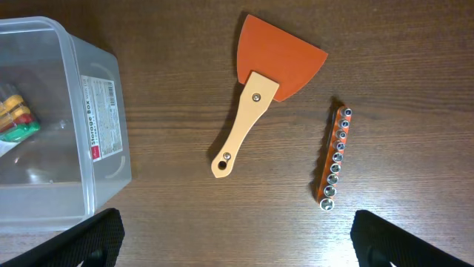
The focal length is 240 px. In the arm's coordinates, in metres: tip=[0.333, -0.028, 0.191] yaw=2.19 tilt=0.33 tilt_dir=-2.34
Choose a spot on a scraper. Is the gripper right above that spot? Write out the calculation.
Scraper: pixel (280, 61)
Spot straight below the gripper: (245, 144)
Gap right in the image ~ 0.037 m
Gap up in the image ~ 0.095 m
Image right, in the arm's axes = (cos(yaw), sin(yaw)) = (cos(2.19), sin(2.19)) = (-0.580, 0.814)
Image up, in the arm's axes = (-sin(yaw), cos(yaw)) = (-0.814, -0.580)
Move = gap right * image right + gap up * image up = 0.037 * (-0.580, 0.814) + 0.095 * (-0.814, -0.580) = (-0.099, -0.025) m
New position = tip + move = (0.333, -0.028) + (-0.099, -0.025) = (0.234, -0.053) m
Distance to move = sqrt((-0.099)**2 + (-0.025)**2) = 0.102 m
Lined up (within 0.02 m)? 0.102 >= 0.02, so no
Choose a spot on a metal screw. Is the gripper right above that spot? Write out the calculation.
Metal screw: pixel (255, 96)
Spot straight below the gripper: (245, 144)
Gap right in the image ~ 0.011 m
Gap up in the image ~ 0.057 m
Image right, in the arm's axes = (cos(yaw), sin(yaw)) = (cos(2.19), sin(2.19)) = (-0.580, 0.814)
Image up, in the arm's axes = (-sin(yaw), cos(yaw)) = (-0.814, -0.580)
Move = gap right * image right + gap up * image up = 0.011 * (-0.580, 0.814) + 0.057 * (-0.814, -0.580) = (-0.053, -0.024) m
New position = tip + move = (0.333, -0.028) + (-0.053, -0.024) = (0.280, -0.052) m
Distance to move = sqrt((-0.053)**2 + (-0.024)**2) = 0.058 m
Lined up (within 0.02 m)? 0.058 >= 0.02, so no
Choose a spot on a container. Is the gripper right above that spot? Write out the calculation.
Container: pixel (64, 170)
Spot straight below the gripper: (245, 144)
Gap right in the image ~ -0.241 m
Gap up in the image ~ -0.040 m
Image right, in the arm's axes = (cos(yaw), sin(yaw)) = (cos(2.19), sin(2.19)) = (-0.580, 0.814)
Image up, in the arm's axes = (-sin(yaw), cos(yaw)) = (-0.814, -0.580)
Move = gap right * image right + gap up * image up = -0.241 * (-0.580, 0.814) + (-0.040) * (-0.814, -0.580) = (0.172, -0.173) m
New position = tip + move = (0.333, -0.028) + (0.172, -0.173) = (0.505, -0.201) m
Distance to move = sqrt(0.172**2 + (-0.173)**2) = 0.244 m
Lined up (within 0.02 m)? 0.244 >= 0.02, so no
